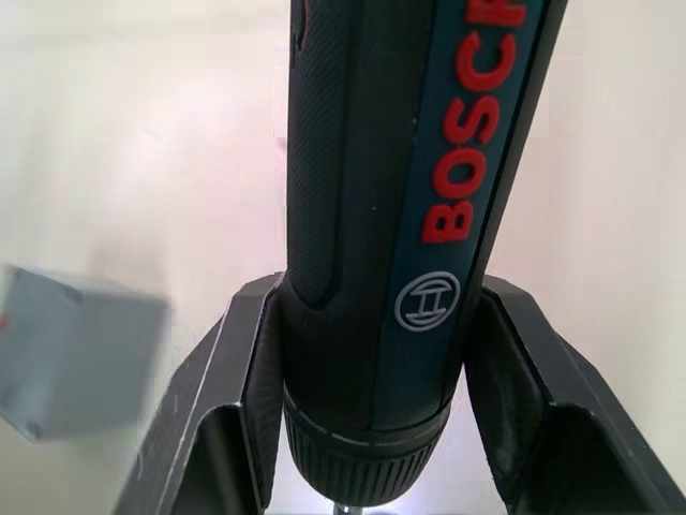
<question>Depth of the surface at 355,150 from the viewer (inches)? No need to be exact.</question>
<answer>2</answer>
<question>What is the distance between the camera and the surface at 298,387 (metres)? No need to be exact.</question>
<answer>0.08</answer>
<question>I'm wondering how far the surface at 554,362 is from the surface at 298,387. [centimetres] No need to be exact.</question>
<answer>4</answer>
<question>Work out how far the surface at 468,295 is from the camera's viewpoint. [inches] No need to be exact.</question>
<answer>3</answer>
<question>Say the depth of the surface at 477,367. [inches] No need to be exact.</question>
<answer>3</answer>
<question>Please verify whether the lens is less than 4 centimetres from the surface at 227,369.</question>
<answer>no</answer>
